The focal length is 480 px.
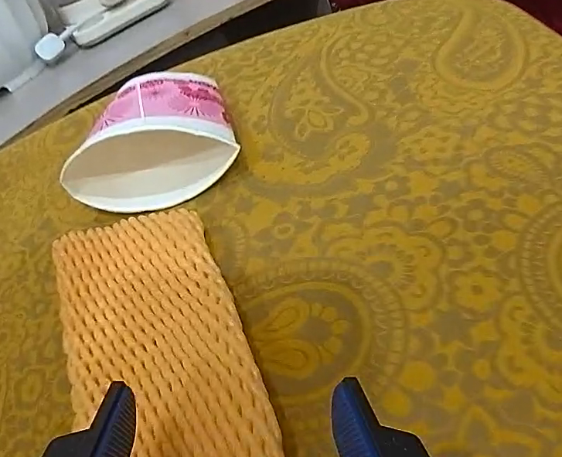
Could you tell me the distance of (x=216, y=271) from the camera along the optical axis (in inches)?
7.01

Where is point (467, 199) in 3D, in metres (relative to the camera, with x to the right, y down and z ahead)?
(0.077, -0.013, 0.187)

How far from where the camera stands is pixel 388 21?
0.312 m

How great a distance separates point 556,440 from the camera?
11.5cm

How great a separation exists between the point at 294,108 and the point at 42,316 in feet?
0.563

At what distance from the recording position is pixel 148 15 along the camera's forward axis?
572mm

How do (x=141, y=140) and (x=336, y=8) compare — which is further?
(x=336, y=8)

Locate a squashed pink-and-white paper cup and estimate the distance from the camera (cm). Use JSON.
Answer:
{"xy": [158, 146], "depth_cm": 21.9}

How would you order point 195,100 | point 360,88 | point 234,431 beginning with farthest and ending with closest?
1. point 360,88
2. point 195,100
3. point 234,431

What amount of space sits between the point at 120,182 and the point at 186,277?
0.082 metres

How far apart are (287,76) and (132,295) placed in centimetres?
18.1

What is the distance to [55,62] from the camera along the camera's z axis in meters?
0.570

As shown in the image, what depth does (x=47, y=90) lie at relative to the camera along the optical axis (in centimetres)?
50.3

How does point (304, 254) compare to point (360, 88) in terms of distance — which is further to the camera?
point (360, 88)

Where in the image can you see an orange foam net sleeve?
(165,366)

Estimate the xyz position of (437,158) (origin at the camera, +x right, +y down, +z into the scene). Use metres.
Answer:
(0.070, -0.032, 0.207)

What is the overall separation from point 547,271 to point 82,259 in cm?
18.3

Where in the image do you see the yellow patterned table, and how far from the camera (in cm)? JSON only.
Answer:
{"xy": [502, 258], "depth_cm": 16.4}

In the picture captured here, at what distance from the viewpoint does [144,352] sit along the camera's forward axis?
0.508 feet

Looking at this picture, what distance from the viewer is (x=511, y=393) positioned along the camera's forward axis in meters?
0.129
